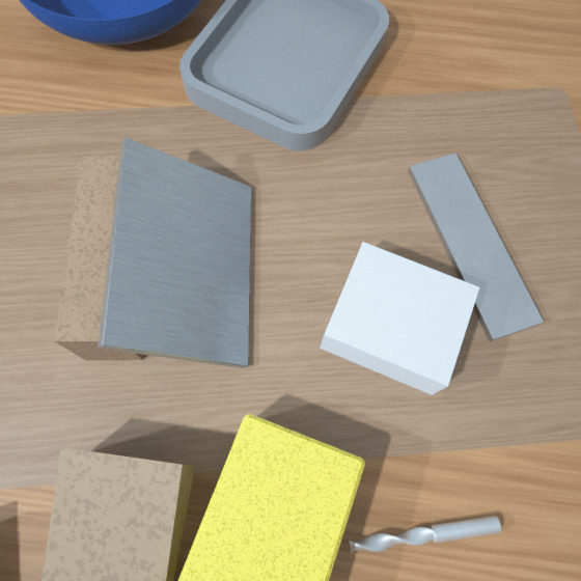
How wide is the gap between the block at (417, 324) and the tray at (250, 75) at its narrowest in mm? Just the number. 89
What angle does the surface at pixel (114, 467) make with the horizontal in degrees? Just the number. 18
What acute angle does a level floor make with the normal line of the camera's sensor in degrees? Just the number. 70
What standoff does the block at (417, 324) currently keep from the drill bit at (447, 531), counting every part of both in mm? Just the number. 68
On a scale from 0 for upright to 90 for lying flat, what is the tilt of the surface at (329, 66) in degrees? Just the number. 90
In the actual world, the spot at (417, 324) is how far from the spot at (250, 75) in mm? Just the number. 217
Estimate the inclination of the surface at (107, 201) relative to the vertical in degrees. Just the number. 90
